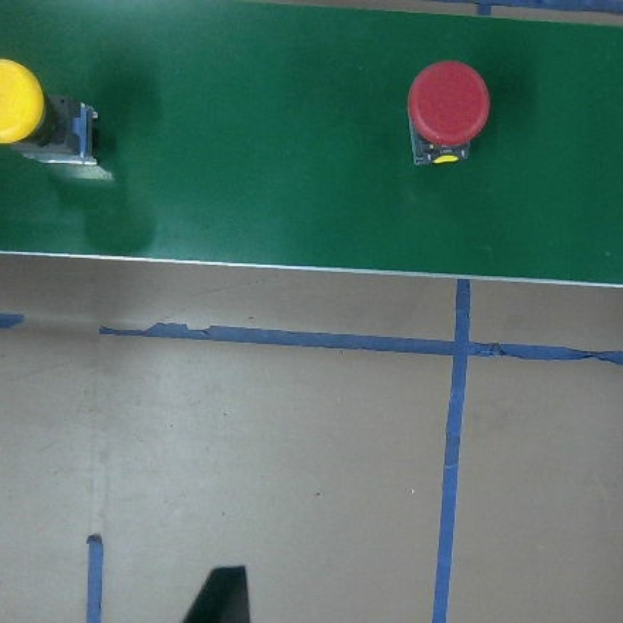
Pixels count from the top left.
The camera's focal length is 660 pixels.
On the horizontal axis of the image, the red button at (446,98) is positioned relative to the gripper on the right.
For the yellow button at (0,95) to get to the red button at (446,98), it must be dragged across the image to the right.
